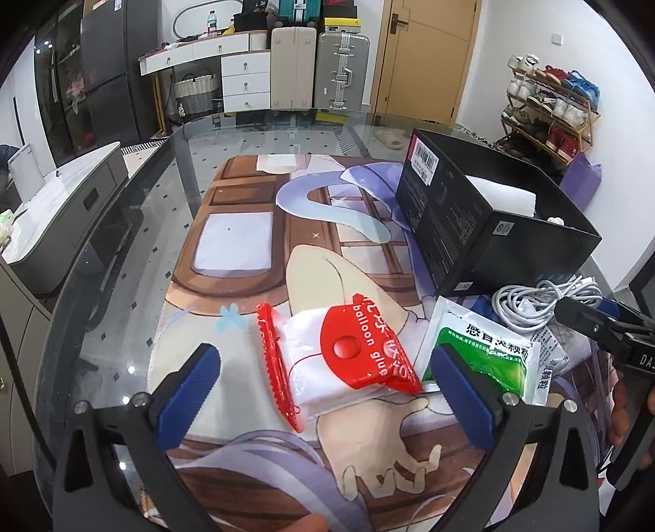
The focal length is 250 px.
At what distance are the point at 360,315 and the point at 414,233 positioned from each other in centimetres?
10.8

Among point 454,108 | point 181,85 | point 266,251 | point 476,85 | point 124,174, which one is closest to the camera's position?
point 266,251

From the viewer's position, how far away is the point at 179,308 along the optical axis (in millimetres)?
136

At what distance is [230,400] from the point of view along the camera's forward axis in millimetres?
106

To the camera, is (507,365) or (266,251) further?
(266,251)

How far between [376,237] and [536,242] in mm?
122

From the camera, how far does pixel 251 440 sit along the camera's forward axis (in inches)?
3.73

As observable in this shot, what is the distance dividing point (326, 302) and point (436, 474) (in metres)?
0.12

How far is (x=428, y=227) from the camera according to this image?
17.0cm

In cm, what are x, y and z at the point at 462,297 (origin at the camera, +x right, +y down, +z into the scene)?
(9.7, 1.8, 16.0)

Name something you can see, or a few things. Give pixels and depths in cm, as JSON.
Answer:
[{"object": "red balloon glue packet", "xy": [348, 360], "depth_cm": 10.3}, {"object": "desk", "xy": [122, 254], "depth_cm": 16.1}]

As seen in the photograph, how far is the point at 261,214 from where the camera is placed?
0.650ft

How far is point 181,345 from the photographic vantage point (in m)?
0.12

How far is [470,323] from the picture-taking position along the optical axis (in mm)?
136

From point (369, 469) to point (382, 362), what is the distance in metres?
0.06

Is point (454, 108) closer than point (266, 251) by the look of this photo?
No

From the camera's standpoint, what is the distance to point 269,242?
0.18 metres

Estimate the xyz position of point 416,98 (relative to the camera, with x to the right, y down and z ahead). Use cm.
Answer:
(86.2, -165.9, 187.6)
